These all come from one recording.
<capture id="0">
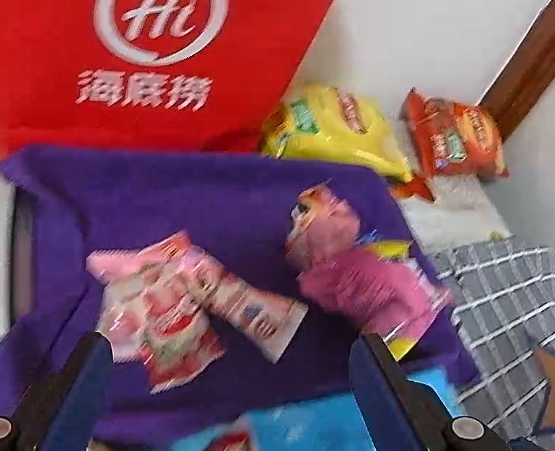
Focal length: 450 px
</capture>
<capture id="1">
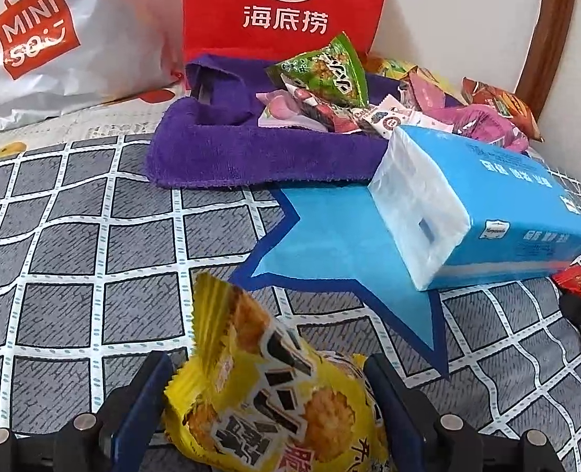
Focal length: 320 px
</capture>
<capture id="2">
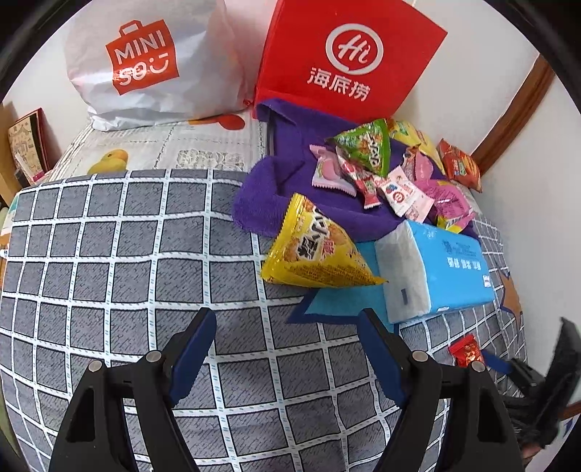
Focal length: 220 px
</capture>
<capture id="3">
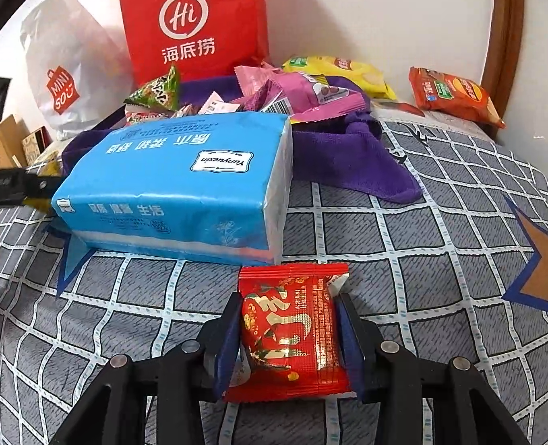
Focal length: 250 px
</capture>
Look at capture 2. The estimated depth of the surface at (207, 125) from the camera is 254 mm.
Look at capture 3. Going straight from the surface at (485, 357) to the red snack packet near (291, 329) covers 107 mm.
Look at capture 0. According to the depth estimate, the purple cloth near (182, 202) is 355 mm from the camera.
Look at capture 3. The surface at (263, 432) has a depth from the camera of 75 mm.
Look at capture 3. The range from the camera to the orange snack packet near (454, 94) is 298 mm.
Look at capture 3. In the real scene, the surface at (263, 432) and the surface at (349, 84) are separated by 351 mm, point to point.
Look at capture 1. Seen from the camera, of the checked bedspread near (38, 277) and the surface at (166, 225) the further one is the surface at (166, 225).
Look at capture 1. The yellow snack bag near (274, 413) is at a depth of 74 mm.
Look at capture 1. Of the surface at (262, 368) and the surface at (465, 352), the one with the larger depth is the surface at (465, 352).
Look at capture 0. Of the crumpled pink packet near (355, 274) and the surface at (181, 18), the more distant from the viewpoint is the crumpled pink packet near (355, 274).
